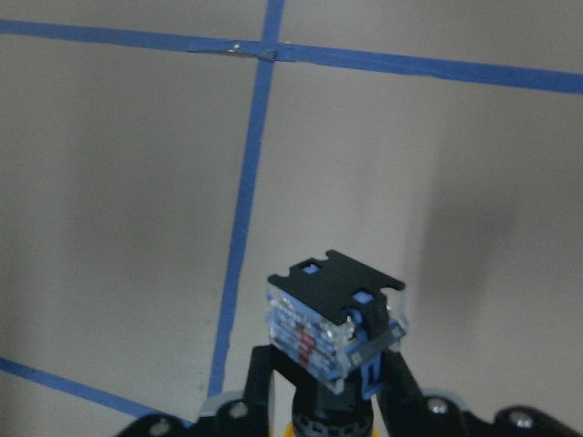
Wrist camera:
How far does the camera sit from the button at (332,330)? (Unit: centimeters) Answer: 11.6
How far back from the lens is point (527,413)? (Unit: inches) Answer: 4.1
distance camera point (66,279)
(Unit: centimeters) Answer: 28.8
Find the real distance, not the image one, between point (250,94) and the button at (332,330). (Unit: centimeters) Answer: 17.2
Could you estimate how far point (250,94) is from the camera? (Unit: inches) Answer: 9.7
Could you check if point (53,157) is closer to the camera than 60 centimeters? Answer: Yes.
